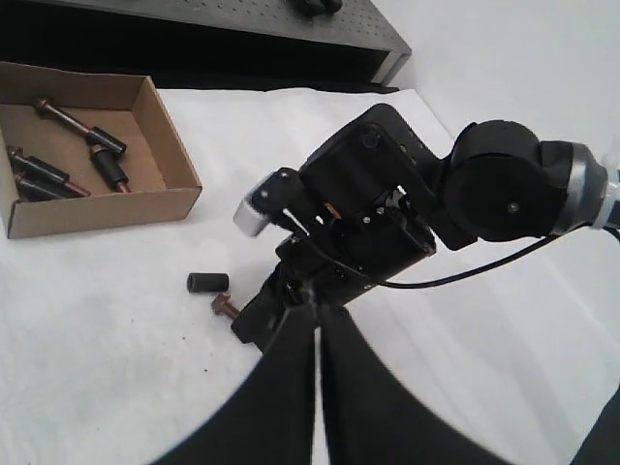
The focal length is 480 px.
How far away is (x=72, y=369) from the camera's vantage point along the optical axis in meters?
0.343

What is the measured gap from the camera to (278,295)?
36.5 cm

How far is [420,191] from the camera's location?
29.1cm

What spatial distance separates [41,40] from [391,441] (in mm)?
570

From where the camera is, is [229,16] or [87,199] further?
[229,16]

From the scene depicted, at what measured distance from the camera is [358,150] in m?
0.287

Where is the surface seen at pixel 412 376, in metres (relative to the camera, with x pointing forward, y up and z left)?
(0.503, -0.172, -0.106)

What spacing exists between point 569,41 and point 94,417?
78.9 cm

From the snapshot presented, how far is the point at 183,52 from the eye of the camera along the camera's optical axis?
623 millimetres

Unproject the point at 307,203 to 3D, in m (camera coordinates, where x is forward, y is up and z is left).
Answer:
(0.307, 0.005, 0.002)

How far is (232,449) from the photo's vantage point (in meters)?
0.062

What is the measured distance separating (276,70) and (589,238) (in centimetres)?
56.2

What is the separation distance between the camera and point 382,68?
925mm

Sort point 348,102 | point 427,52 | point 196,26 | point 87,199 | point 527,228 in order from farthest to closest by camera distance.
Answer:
point 427,52, point 348,102, point 196,26, point 87,199, point 527,228

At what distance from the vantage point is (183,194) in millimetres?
434

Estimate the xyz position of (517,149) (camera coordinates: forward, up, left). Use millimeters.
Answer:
(272, 35, -117)

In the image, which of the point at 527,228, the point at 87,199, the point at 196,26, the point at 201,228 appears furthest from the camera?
the point at 196,26

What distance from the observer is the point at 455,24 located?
871 millimetres

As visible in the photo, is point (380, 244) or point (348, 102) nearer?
point (380, 244)

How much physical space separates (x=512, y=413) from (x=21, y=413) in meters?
0.488

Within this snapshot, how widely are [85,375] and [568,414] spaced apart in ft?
1.830

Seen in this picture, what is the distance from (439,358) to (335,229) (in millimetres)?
297

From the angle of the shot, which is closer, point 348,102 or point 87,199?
point 87,199
